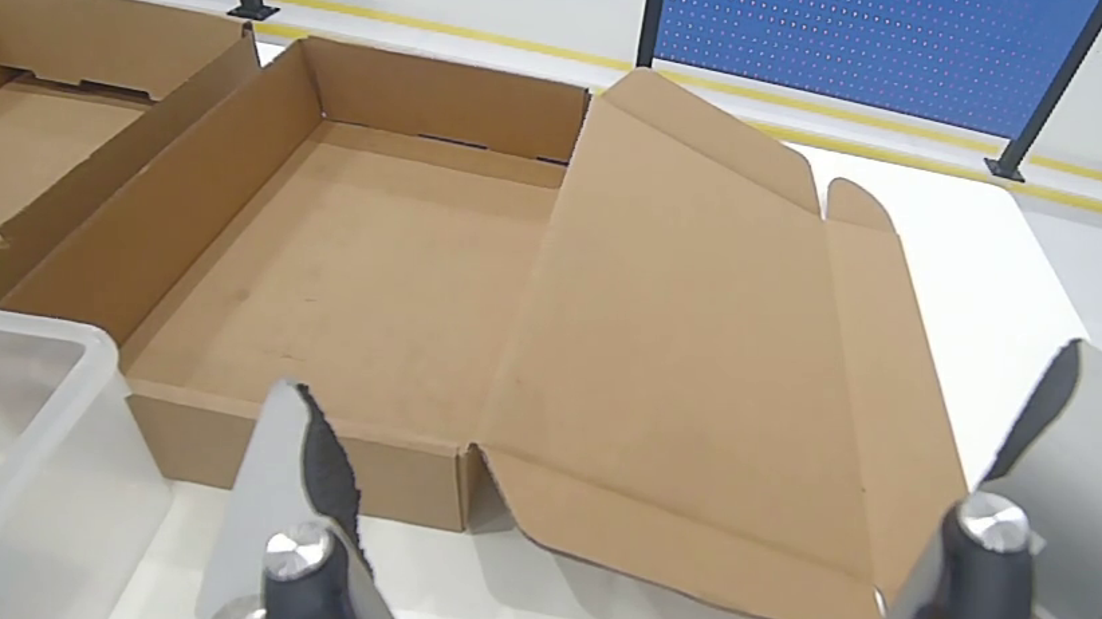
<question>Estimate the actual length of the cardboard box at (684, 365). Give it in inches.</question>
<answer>19.0 inches, roughly.</answer>
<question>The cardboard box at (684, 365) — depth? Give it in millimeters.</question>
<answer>It's about 336 millimeters away.</answer>
